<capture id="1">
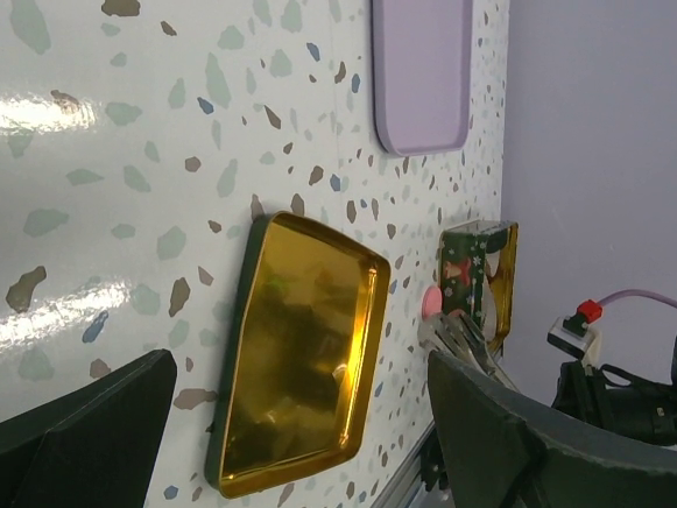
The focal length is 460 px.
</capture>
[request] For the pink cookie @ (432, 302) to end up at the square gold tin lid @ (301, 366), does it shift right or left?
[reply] left
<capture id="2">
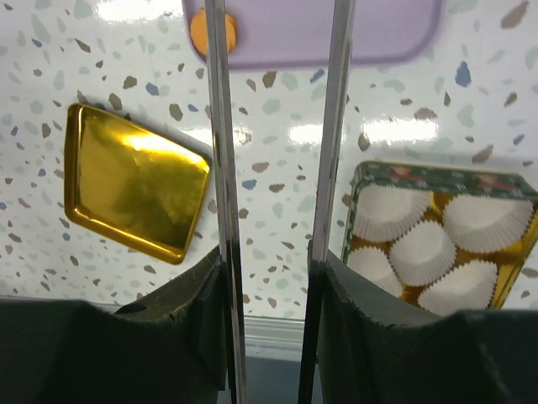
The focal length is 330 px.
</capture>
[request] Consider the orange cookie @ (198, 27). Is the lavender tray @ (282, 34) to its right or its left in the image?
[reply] right
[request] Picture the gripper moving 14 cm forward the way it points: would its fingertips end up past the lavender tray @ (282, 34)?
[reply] nope
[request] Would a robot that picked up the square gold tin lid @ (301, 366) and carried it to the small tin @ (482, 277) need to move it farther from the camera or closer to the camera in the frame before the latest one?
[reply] farther
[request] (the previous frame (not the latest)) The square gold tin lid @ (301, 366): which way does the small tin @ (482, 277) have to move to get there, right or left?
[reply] left
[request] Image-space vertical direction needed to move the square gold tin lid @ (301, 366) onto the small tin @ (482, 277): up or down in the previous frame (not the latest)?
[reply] up
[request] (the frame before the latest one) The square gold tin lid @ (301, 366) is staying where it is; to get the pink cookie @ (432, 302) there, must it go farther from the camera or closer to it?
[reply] closer
